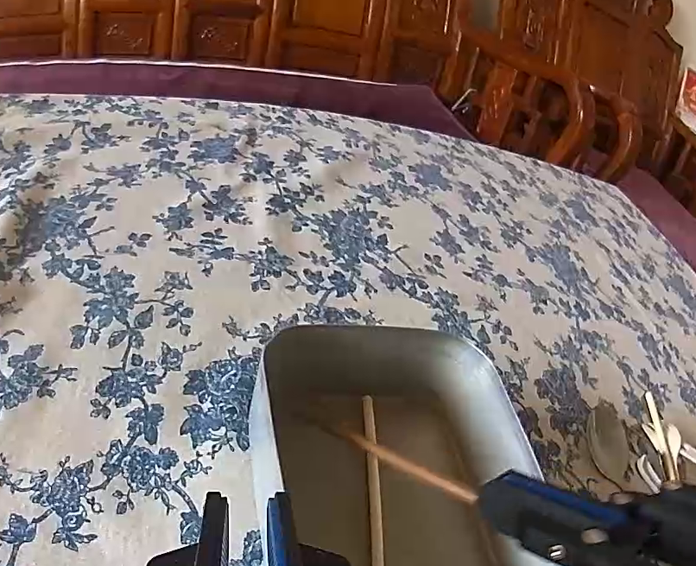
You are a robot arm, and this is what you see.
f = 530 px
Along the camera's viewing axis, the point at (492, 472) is 254 mm out.
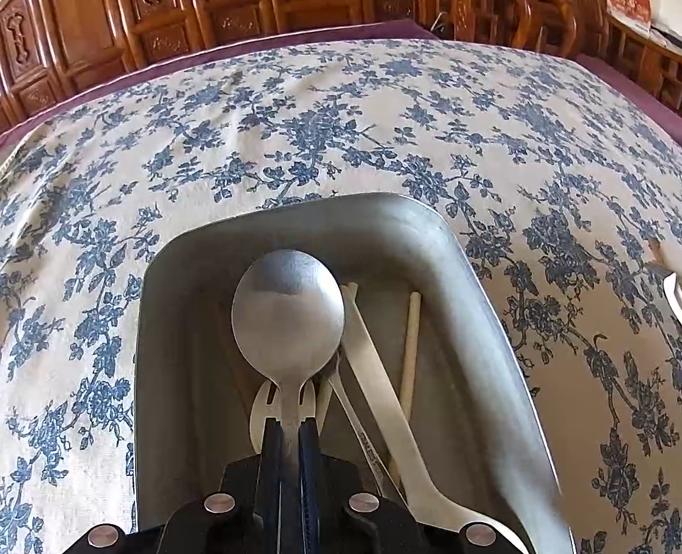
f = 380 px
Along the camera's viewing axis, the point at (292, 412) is 126 mm out.
